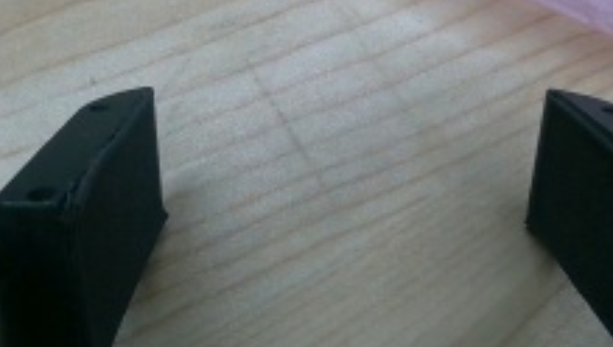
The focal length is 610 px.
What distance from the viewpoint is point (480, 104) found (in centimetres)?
11.7

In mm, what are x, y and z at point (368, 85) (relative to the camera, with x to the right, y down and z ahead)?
(12, -17, 117)

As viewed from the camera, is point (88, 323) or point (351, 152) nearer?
point (88, 323)

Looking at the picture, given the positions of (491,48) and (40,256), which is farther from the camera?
(491,48)

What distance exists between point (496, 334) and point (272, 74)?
6.1 cm

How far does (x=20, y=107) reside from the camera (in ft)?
0.369

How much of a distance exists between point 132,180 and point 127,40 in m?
0.048

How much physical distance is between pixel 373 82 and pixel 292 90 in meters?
0.016

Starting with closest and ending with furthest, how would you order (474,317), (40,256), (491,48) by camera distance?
(40,256) → (474,317) → (491,48)

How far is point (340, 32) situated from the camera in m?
0.122

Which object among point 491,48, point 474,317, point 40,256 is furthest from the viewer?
point 491,48

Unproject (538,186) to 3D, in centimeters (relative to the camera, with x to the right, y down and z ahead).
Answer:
(4.0, 0.2, 10.5)

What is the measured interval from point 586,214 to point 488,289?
0.97 inches

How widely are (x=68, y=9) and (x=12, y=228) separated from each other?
0.233 ft

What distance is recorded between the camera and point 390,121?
4.52 inches

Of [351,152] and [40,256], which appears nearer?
[40,256]

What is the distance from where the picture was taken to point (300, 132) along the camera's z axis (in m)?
0.113

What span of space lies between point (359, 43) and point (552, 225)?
0.165 feet

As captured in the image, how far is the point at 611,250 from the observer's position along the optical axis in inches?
3.15

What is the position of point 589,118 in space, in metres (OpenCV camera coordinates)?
(0.039, -0.008, 0.084)

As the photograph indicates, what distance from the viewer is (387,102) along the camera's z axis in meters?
0.116

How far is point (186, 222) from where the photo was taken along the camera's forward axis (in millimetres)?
106

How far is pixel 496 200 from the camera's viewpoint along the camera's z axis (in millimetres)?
110
